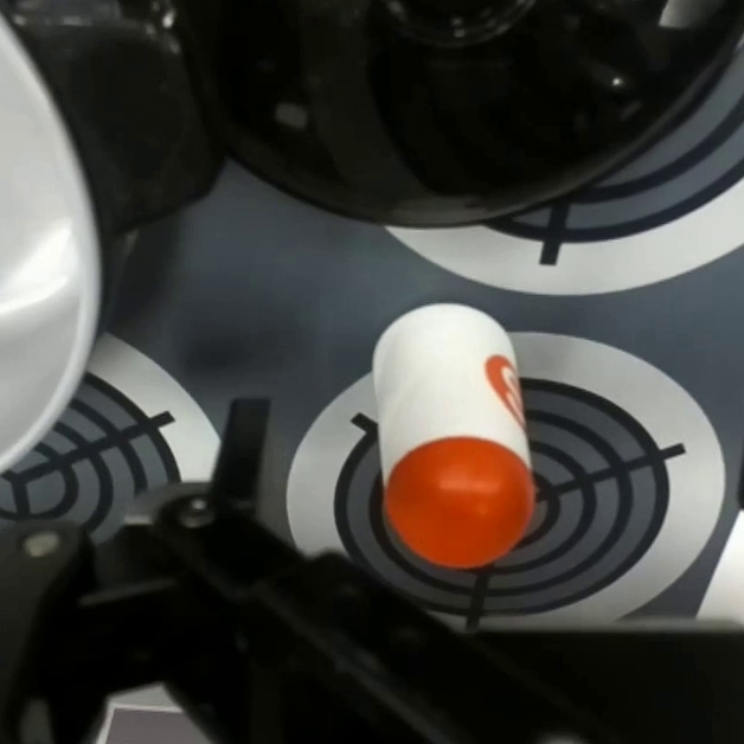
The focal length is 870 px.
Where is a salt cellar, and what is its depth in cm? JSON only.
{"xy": [455, 433], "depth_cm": 17.2}
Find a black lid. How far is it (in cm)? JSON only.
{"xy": [459, 71], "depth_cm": 16.4}
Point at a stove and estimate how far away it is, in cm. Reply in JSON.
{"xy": [257, 299], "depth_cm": 20.9}
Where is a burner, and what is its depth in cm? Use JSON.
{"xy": [600, 518], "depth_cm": 24.6}
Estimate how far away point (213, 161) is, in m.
0.130
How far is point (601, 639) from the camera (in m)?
0.095
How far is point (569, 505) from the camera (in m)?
0.243
